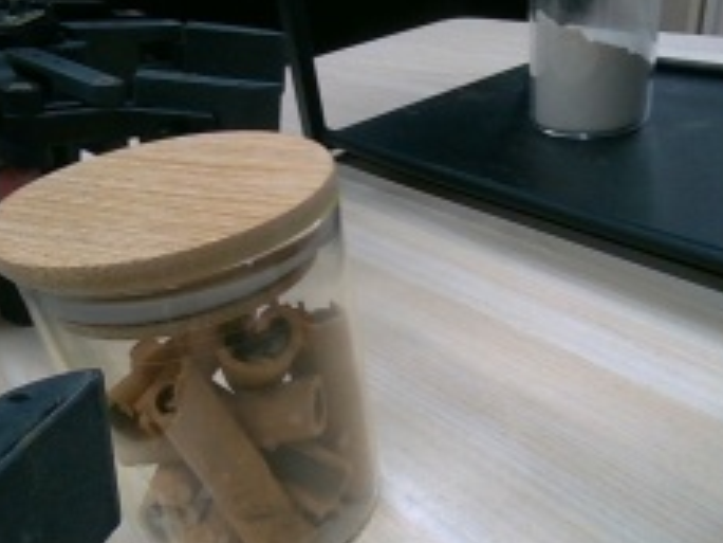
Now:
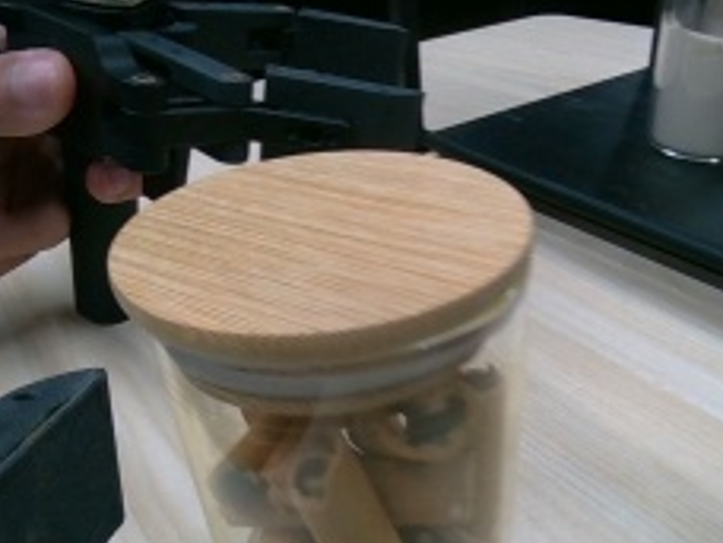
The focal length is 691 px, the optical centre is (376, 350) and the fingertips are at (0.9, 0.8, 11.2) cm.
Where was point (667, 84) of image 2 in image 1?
[540, 71]
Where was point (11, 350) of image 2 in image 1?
out of view
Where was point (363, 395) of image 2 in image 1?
[193, 316]
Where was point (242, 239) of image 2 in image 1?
[93, 205]
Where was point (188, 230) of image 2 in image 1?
[50, 202]
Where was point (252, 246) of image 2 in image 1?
[100, 208]
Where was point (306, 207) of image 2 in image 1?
[151, 178]
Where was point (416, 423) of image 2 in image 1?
[252, 345]
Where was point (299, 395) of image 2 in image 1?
[139, 320]
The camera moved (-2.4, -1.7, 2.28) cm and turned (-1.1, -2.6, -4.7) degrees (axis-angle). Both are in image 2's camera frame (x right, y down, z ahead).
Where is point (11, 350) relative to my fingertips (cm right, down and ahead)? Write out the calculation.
In image 1: out of view, so can't triangulate
Estimated depth ≈ 25.1 cm
Right of the camera = (x - centre x) * depth / focal length = (11 - 376) * 25.1 / 691 = -13.3 cm
Down from the camera = (y - centre y) * depth / focal length = (350 - 350) * 25.1 / 691 = 0.0 cm
Offset = (right, down, depth) - fingertips = (-13.3, 0.0, 25.1) - (0.9, 0.8, 11.2) = (-14.2, -0.8, 13.9) cm
Between the fingers? no
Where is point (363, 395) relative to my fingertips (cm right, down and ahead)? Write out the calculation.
In image 1: (193, 316)
Lens distortion: small
Corrected for the turn = (193, 316) rotated by (1.1, 2.6, 4.7) degrees = (230, 290)
Parallax in x = 230 - 363 = -133 px
Pixels from centre = 230 - 376 = -146 px
Depth = (focal length * move right - pixels from centre * move ahead) / parallax = (691 * (-2.4) - (-146) * 2.28) / (-133) = (-1658.4 - (-332.88)) / (-133) = -1325.52 / (-133) = 10.0 cm
Right of the camera = (x - centre x) * depth / focal length = (363 - 376) * 10.0 / 691 = -0.2 cm
Down from the camera = (y - centre y) * depth / focal length = (395 - 350) * 10.0 / 691 = 0.7 cm
Offset = (right, down, depth) - fingertips = (-0.2, 0.7, 10.0) - (0.9, 0.8, 11.2) = (-1.1, -0.1, -1.2) cm
Between the fingers? yes
